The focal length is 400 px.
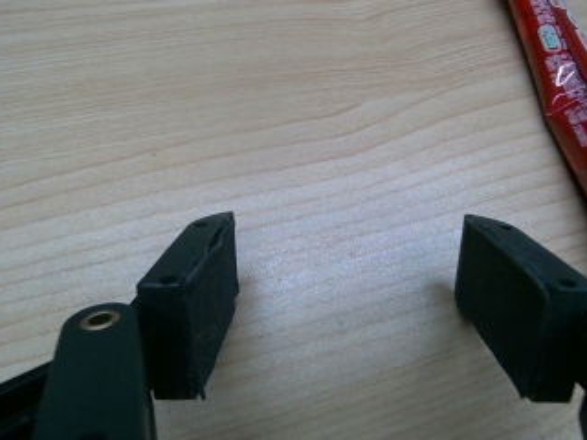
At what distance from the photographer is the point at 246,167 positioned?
0.433ft

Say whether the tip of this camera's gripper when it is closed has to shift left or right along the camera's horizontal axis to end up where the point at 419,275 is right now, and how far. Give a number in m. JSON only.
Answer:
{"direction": "right", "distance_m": 0.022}

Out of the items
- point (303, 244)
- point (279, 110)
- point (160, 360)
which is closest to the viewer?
point (160, 360)

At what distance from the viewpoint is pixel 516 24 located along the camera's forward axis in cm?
16.6

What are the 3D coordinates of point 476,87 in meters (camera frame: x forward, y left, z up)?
(0.148, -0.070, 0.051)

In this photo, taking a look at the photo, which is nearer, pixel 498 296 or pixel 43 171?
pixel 498 296

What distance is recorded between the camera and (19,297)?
0.113 metres

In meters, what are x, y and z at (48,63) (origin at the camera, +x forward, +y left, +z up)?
(0.159, 0.096, 0.062)

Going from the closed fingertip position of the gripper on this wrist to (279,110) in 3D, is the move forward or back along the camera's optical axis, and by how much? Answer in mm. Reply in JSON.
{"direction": "forward", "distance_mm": 31}

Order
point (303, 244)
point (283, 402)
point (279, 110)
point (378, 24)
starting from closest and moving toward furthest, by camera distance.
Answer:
point (283, 402) → point (303, 244) → point (279, 110) → point (378, 24)

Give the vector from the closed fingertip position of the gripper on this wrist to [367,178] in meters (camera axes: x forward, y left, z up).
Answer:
(0.016, -0.010, 0.021)

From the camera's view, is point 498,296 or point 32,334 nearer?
point 498,296

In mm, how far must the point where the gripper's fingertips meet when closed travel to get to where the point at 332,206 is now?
16

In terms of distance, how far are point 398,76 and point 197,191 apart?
88 millimetres

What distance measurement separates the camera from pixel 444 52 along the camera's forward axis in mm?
158

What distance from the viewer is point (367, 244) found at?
11.8cm

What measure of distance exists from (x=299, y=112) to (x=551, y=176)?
0.288 feet

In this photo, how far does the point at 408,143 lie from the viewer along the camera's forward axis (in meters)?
0.135

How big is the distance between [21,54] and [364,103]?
0.138 m

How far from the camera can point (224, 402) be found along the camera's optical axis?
0.098m

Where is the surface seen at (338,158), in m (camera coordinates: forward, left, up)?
(0.133, -0.015, 0.021)

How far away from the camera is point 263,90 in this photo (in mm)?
149

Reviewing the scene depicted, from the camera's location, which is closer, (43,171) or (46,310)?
(46,310)

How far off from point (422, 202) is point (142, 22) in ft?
0.456

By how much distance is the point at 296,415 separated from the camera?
0.317 feet

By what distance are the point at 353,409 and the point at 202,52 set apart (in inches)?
5.52

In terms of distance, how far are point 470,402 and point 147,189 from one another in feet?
0.363
